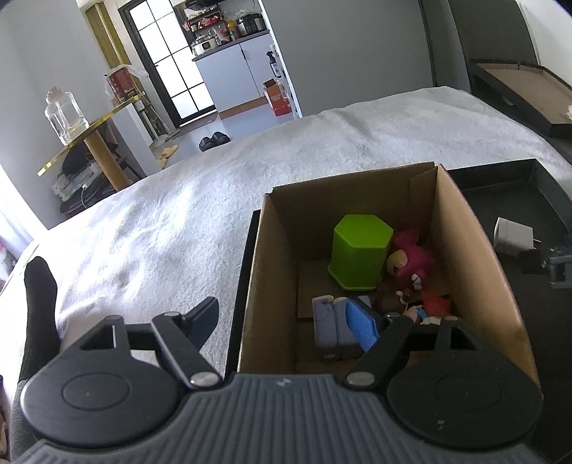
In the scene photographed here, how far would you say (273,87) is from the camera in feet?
6.133

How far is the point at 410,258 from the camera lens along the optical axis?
19.7 cm

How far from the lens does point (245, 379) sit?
5.8cm

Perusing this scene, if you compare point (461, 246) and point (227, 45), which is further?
point (227, 45)

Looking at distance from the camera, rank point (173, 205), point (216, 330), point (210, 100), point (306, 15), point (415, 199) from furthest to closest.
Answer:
point (210, 100) > point (306, 15) > point (173, 205) > point (216, 330) > point (415, 199)

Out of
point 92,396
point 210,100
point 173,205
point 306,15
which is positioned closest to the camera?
point 92,396

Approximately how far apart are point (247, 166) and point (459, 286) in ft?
1.479

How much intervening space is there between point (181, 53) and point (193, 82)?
414 mm

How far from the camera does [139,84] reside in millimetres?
2457

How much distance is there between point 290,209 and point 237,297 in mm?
95

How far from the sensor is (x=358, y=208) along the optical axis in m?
0.221

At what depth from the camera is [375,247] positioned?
0.636ft

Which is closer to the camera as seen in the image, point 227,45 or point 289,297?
point 289,297

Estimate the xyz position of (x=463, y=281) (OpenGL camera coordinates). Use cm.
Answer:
(13.6, -3.3, -16.2)

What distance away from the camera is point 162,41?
2209 millimetres

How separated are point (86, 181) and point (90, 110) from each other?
20.22 inches

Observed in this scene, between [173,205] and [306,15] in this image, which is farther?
[306,15]

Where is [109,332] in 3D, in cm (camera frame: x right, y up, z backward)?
(-6.3, -3.5, -7.8)

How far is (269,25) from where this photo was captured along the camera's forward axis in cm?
112.8

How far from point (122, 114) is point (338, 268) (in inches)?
72.29

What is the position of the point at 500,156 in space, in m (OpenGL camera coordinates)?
(0.349, 0.129, -0.300)

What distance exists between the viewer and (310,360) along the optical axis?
0.648ft

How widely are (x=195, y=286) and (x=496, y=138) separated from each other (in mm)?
541
